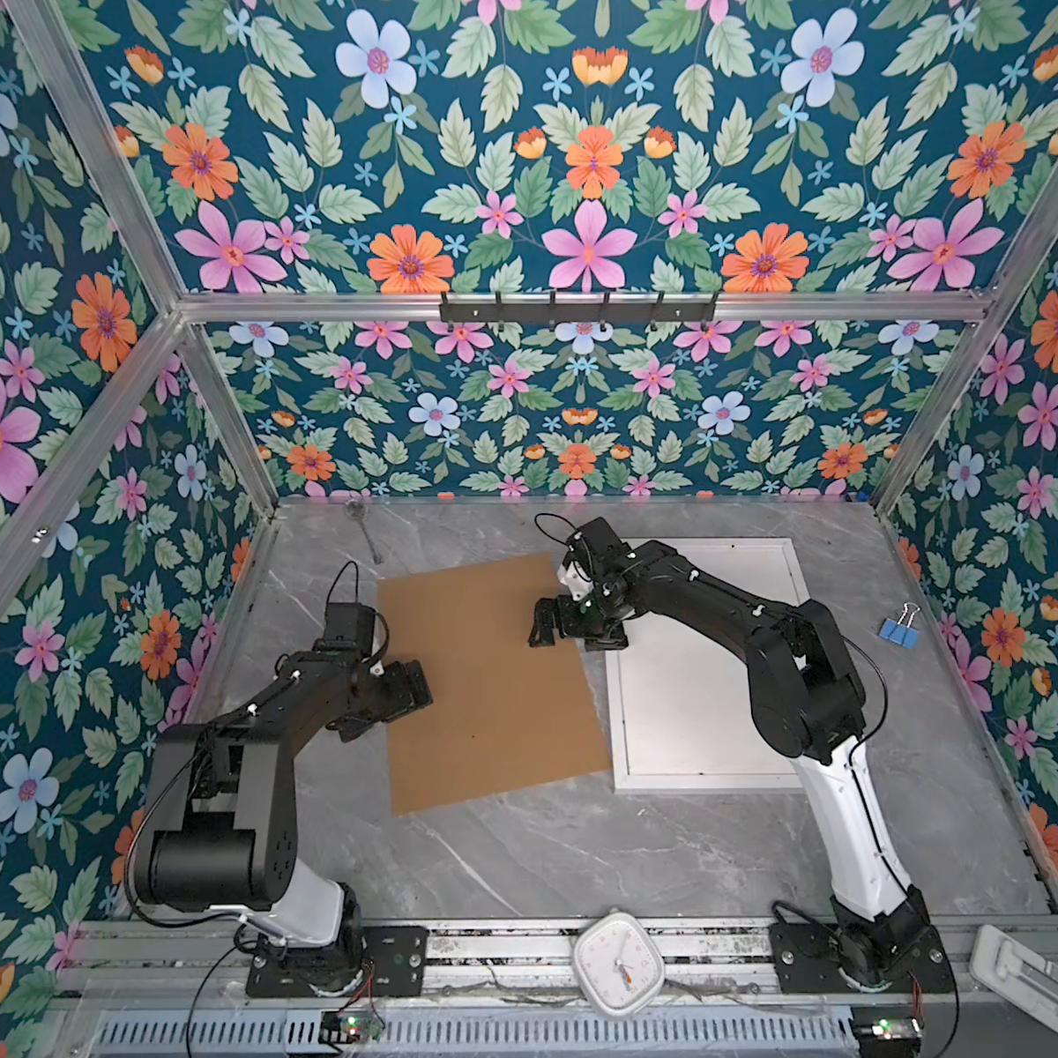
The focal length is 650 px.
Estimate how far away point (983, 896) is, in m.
0.800
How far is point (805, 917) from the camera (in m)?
0.764
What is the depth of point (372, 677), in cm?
80.9
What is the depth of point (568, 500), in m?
1.244
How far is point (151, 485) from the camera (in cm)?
92.6
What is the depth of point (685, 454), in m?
1.184
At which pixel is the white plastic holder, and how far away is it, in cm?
(1010, 968), 72.4 cm
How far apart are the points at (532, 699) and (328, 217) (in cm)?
72.6
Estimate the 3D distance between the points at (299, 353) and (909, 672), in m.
1.070
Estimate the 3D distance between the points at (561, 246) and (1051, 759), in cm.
96.4
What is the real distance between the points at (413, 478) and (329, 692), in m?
0.647
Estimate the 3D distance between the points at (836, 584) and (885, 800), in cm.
35.8
